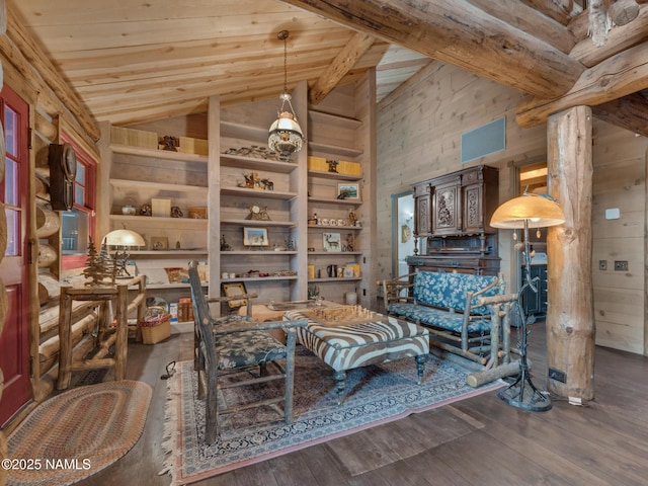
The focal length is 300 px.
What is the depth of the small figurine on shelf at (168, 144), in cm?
387.7
